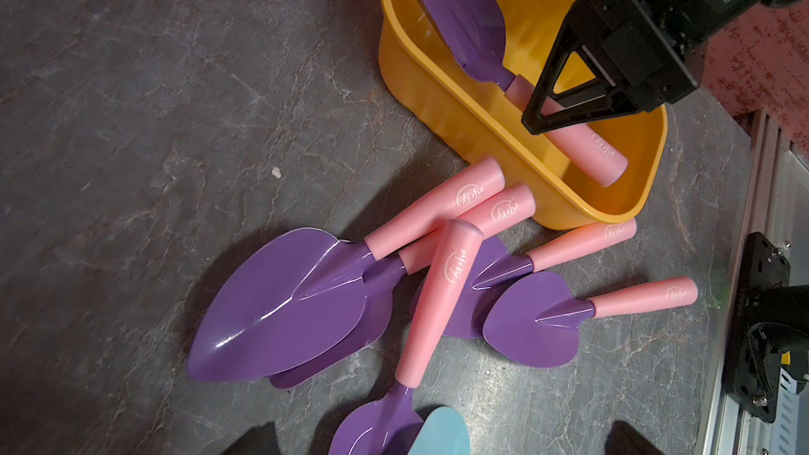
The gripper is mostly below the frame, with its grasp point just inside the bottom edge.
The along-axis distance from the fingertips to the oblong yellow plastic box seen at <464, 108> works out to 7.1 inches.
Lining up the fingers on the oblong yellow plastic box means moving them 0.7 inches right and 2.5 inches up.
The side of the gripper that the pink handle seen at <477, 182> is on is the right.
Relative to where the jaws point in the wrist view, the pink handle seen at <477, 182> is 0.9 inches up.
